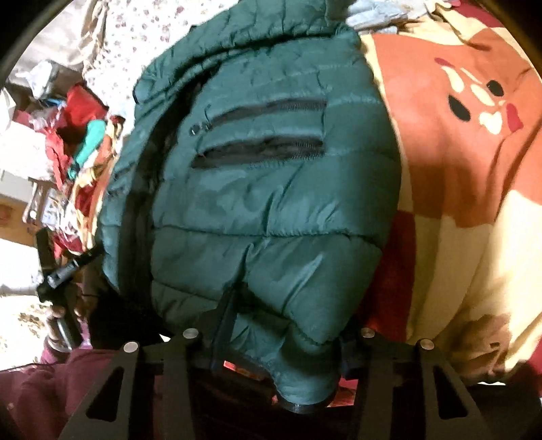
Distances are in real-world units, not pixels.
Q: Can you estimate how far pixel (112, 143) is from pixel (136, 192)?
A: 56.2 centimeters
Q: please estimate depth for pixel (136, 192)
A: 18.9 centimeters
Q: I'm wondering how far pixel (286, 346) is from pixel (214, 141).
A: 15.0 centimeters
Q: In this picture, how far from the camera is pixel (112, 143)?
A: 49.1 centimeters
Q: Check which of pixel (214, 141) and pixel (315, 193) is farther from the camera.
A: Pixel (214, 141)
